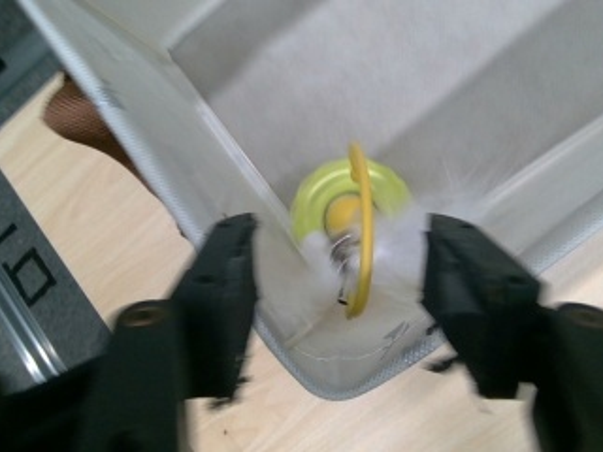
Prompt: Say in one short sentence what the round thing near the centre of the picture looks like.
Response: It looks like a yellow-green disc with a darker yellow middle.

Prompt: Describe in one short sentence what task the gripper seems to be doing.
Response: The gripper seems to be picking up or dropping off a small item at a container.

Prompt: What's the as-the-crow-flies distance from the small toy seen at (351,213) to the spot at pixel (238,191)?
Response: 83 millimetres

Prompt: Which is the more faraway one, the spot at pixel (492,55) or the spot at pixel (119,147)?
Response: The spot at pixel (492,55)

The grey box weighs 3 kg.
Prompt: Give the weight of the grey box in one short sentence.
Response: The grey box weighs 3 kg.

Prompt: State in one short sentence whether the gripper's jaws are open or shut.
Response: The gripper's jaws are open, with a gap between them.

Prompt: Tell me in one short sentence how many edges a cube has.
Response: A cube has 12 edges.

